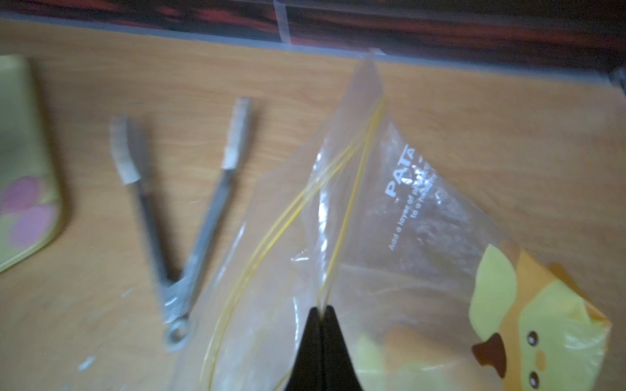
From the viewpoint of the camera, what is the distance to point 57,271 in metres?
0.22

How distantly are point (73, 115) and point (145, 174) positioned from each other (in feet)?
0.49

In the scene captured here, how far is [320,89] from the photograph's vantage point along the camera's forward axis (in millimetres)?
302

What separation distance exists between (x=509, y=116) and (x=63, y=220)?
0.54 m

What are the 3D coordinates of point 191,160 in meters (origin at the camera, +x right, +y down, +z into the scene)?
(-0.150, -0.037, 0.263)

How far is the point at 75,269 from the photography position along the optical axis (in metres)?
0.22

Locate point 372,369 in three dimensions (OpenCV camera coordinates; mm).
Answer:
(46, 136, 181)

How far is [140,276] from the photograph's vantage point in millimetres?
217

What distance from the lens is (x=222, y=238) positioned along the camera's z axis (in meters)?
0.23

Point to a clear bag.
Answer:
(356, 189)

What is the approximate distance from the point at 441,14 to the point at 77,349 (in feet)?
1.70

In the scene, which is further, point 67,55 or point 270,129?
point 67,55

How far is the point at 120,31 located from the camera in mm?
365

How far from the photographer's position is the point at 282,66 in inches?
12.62

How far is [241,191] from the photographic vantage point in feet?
0.81

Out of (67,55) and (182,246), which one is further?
(67,55)

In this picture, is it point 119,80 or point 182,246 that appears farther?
point 119,80

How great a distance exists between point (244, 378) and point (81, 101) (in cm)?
39.1
